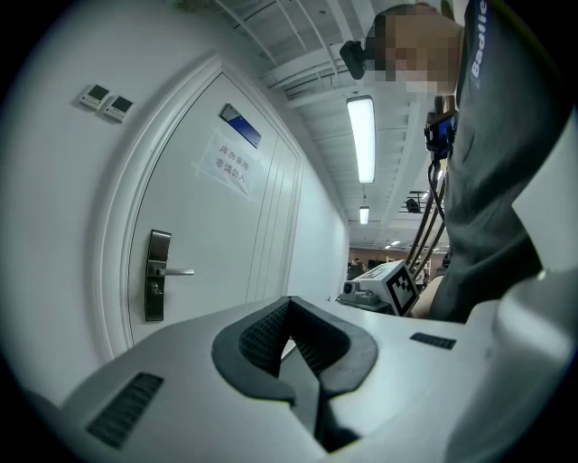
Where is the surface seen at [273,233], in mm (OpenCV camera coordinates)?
(-108, 19, 907)

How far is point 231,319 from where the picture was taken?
0.071m

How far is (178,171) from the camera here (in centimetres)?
40.3

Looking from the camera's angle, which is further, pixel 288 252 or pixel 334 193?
pixel 334 193

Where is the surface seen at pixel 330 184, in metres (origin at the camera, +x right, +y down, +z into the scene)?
(0.672, -0.774, 2.134)

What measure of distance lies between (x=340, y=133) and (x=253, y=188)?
131.3 cm

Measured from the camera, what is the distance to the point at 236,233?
658mm

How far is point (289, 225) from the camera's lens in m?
1.077

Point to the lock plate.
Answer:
[158, 276]

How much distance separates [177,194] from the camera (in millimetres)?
412

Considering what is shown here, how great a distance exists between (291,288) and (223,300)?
2.245 feet

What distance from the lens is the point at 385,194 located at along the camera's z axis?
7.581ft

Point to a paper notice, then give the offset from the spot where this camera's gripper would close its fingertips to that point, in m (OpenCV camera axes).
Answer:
(230, 167), offset (-0.294, -0.362, 0.492)

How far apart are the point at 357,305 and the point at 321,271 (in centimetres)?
180.0

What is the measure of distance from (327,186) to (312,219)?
32.04 inches

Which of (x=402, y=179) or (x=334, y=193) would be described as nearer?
(x=402, y=179)

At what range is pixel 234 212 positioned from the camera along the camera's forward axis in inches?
25.30

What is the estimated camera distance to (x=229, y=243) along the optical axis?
0.629m

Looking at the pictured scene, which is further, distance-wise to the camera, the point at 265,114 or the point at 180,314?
the point at 265,114
